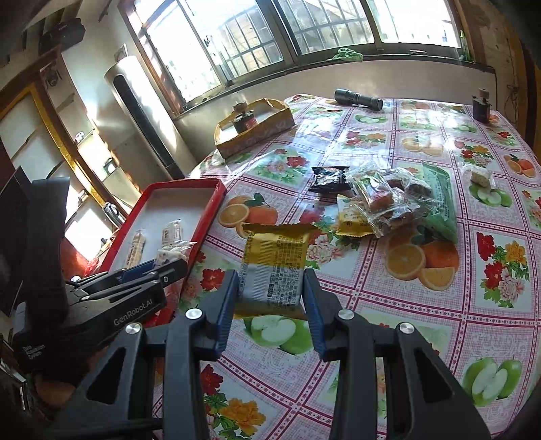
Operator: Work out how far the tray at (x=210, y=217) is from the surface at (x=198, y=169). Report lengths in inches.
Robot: 9.1
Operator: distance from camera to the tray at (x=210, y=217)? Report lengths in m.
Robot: 0.288
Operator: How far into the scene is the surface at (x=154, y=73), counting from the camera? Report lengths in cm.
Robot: 142.9
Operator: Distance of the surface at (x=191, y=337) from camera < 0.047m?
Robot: No.
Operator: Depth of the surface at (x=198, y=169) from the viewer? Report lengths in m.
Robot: 0.466
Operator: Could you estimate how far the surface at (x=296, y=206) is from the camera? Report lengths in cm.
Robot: 29.7
